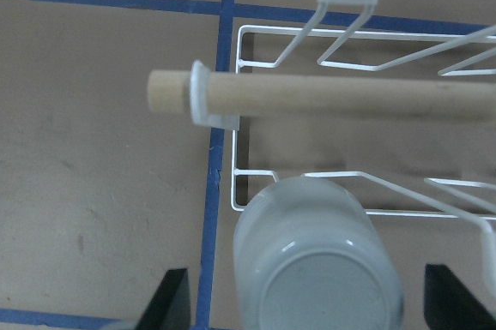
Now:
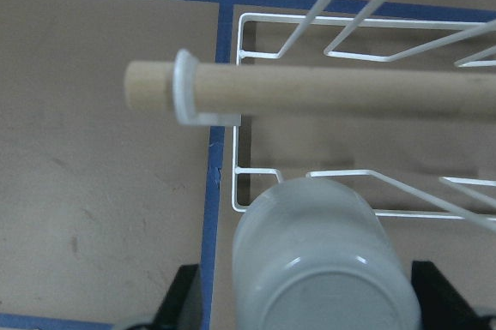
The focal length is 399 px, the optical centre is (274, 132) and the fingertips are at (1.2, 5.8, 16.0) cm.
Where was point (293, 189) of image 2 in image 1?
[289, 186]
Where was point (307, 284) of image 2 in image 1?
[301, 264]
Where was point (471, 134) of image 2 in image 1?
[454, 138]
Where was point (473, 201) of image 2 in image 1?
[457, 201]
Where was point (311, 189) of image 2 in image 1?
[306, 186]
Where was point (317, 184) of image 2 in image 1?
[311, 182]
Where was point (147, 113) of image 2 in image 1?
[151, 118]
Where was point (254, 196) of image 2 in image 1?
[252, 196]
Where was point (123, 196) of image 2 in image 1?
[127, 197]
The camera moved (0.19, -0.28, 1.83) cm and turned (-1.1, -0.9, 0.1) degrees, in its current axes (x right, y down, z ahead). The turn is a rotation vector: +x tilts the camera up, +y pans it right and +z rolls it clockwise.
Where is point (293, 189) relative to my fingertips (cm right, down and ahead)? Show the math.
Match in image 1: (289, 186)
Lens distortion: small
Corrected for the turn = (289, 186) rotated by (1.1, 0.9, -0.1) degrees = (295, 178)
Disparity in y = 178 - 189 = -11 px
Pixels from centre = 178 - 132 = 46 px
Depth = (focal length × move down - pixels from centre × move ahead) / disparity = (399 × (-0.28) - 46 × 1.83) / (-11) = (-111.72 - 84.18) / (-11) = -195.9 / (-11) = 17.8 cm
Right of the camera = (x - centre x) × depth / focal length = (293 - 274) × 17.8 / 399 = 0.8 cm
Down from the camera = (y - centre y) × depth / focal length = (189 - 132) × 17.8 / 399 = 2.5 cm
Offset = (right, down, depth) - fingertips = (0.8, 2.5, 17.8) - (1.2, 5.8, 16.0) = (-0.4, -3.3, 1.8) cm
Between the fingers? no
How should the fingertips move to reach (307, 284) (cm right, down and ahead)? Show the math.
Match in image 1: (301, 264)
Lens distortion: small
Corrected for the turn = (301, 264) rotated by (1.1, 0.9, -0.1) degrees = (307, 256)
Disparity in y = 256 - 284 = -28 px
Pixels from centre = 256 - 132 = 124 px
Depth = (focal length × move down - pixels from centre × move ahead) / disparity = (399 × (-0.28) - 124 × 1.83) / (-28) = (-111.72 - 226.92) / (-28) = -338.64 / (-28) = 12.1 cm
Right of the camera = (x - centre x) × depth / focal length = (307 - 274) × 12.1 / 399 = 1.0 cm
Down from the camera = (y - centre y) × depth / focal length = (284 - 132) × 12.1 / 399 = 4.6 cm
Offset = (right, down, depth) - fingertips = (1.0, 4.6, 12.1) - (1.2, 5.8, 16.0) = (-0.2, -1.2, -3.9) cm
Between the fingers? maybe
